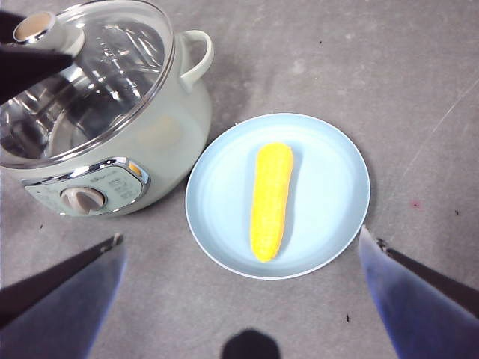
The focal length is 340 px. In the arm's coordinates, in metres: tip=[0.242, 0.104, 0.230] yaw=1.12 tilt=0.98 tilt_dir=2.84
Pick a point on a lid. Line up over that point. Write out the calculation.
Lid: pixel (118, 40)
Going straight down, the gripper lands at: (293, 336)
Error right in the image ~ -0.188 m
Error up in the image ~ 0.331 m
Image right, in the arm's axes = (cos(yaw), sin(yaw)) = (cos(1.12), sin(1.12)) = (0.436, 0.900)
Image up, in the arm's axes = (-sin(yaw), cos(yaw)) = (-0.900, 0.436)
Move = error right * image right + error up * image up = -0.188 * (0.436, 0.900) + 0.331 * (-0.900, 0.436) = (-0.380, -0.025) m
Target = tip + move = (0.242, 0.104) + (-0.380, -0.025) = (-0.138, 0.079) m
Distance to move = sqrt((-0.380)**2 + (-0.025)**2) = 0.381 m
Lined up already (within 0.02 m)? 0.381 >= 0.02, so no
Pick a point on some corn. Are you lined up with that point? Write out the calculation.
Corn: pixel (275, 156)
Going straight down, the gripper lands at: (293, 336)
Error right in the image ~ -0.004 m
Error up in the image ~ 0.171 m
Image right, in the arm's axes = (cos(yaw), sin(yaw)) = (cos(1.12), sin(1.12)) = (0.436, 0.900)
Image up, in the arm's axes = (-sin(yaw), cos(yaw)) = (-0.900, 0.436)
Move = error right * image right + error up * image up = -0.004 * (0.436, 0.900) + 0.171 * (-0.900, 0.436) = (-0.156, 0.071) m
Target = tip + move = (0.242, 0.104) + (-0.156, 0.071) = (0.086, 0.175) m
Distance to move = sqrt((-0.156)**2 + 0.071**2) = 0.171 m
Lined up (within 0.02 m)? 0.171 >= 0.02, so no
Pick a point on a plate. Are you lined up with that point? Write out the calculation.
Plate: pixel (328, 198)
Going straight down, the gripper lands at: (293, 336)
Error right in the image ~ 0.048 m
Error up in the image ~ 0.134 m
Image right, in the arm's axes = (cos(yaw), sin(yaw)) = (cos(1.12), sin(1.12)) = (0.436, 0.900)
Image up, in the arm's axes = (-sin(yaw), cos(yaw)) = (-0.900, 0.436)
Move = error right * image right + error up * image up = 0.048 * (0.436, 0.900) + 0.134 * (-0.900, 0.436) = (-0.100, 0.102) m
Target = tip + move = (0.242, 0.104) + (-0.100, 0.102) = (0.142, 0.206) m
Distance to move = sqrt((-0.100)**2 + 0.102**2) = 0.143 m
Lined up (within 0.02 m)? 0.143 >= 0.02, so no
